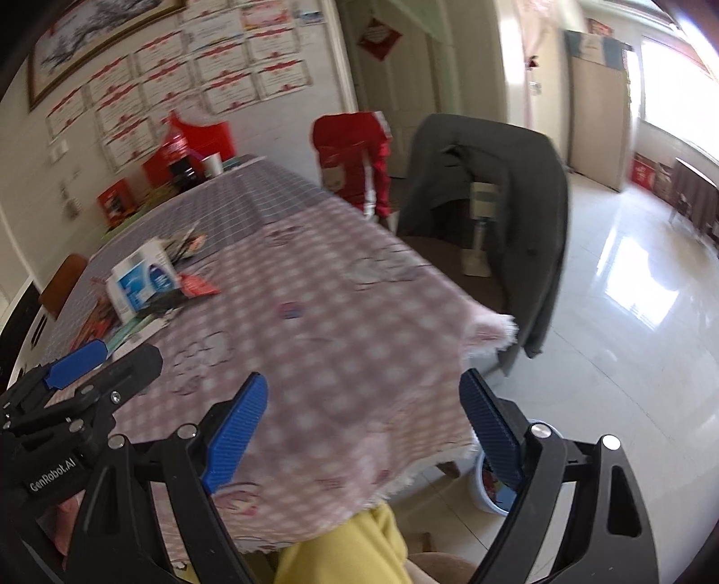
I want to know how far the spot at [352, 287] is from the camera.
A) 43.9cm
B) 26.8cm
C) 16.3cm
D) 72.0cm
B
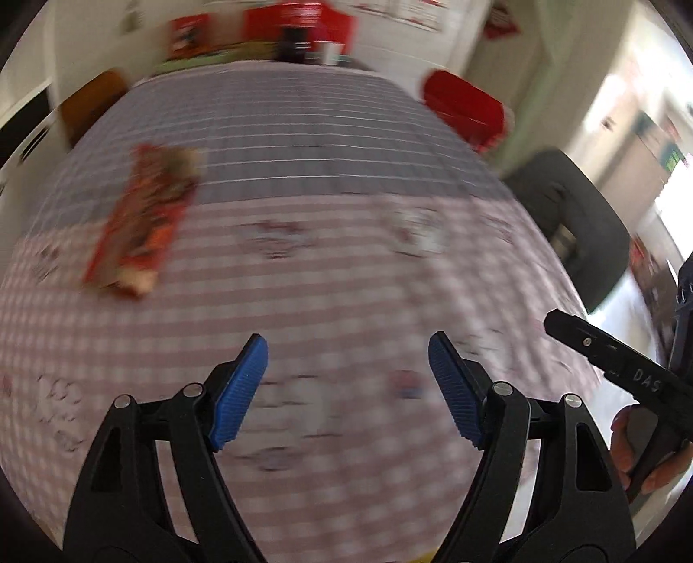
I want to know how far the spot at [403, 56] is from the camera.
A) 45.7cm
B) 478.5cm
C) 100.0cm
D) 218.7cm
C
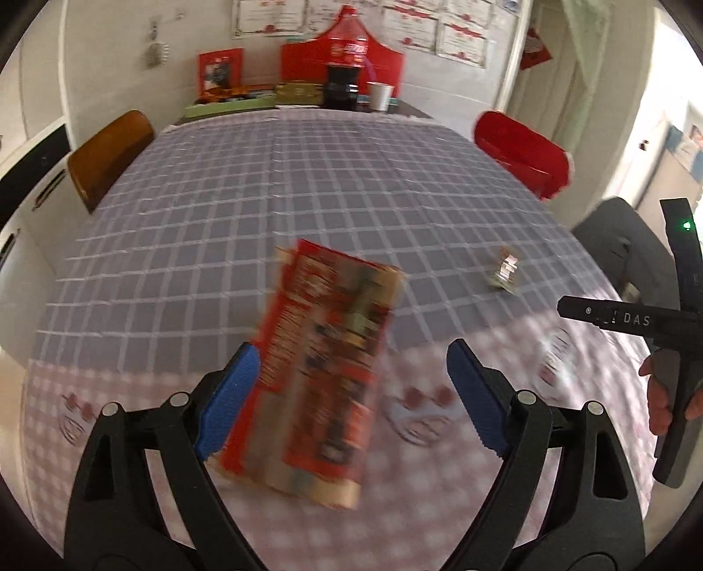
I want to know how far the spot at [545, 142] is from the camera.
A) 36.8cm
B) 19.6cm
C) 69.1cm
C
